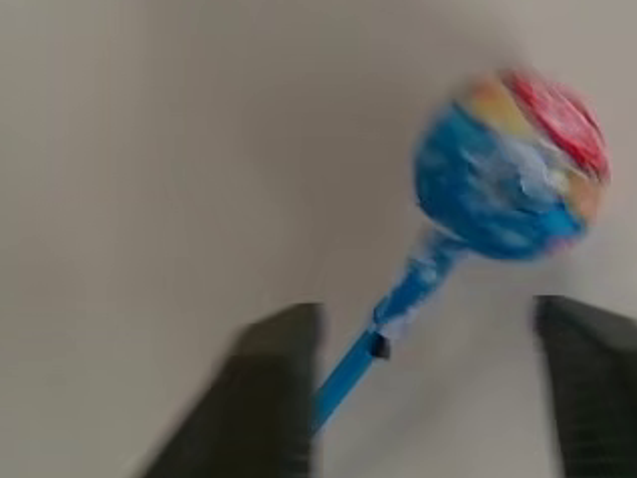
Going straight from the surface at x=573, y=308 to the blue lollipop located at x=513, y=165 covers 2.5 centimetres.
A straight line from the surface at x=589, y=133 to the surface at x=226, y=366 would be 6.5 centimetres long.
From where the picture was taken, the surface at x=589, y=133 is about 11.2 centimetres away.
